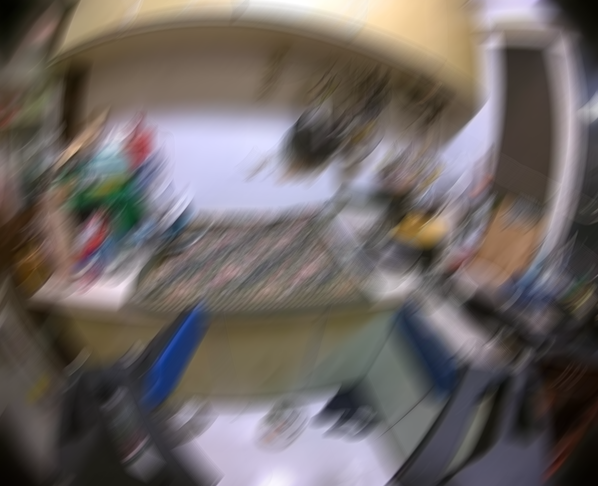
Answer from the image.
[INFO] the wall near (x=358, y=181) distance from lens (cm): 113.7
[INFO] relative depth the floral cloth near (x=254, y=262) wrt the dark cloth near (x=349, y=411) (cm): -14.5
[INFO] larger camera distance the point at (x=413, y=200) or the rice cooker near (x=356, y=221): point at (x=413, y=200)
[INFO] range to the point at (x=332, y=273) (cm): 78.2
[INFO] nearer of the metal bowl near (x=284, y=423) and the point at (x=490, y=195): metal bowl near (x=284, y=423)
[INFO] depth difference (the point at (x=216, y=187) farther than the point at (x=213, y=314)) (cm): 41.0
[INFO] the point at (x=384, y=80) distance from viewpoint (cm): 84.1
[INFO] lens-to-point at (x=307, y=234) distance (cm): 104.8
